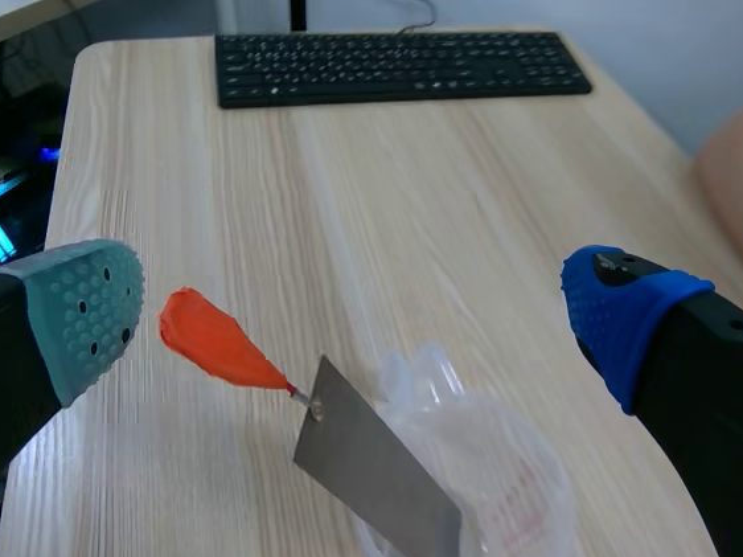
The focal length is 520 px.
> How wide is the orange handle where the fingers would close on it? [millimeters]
16
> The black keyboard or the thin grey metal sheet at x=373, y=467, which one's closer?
thin grey metal sheet
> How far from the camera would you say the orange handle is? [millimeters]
157
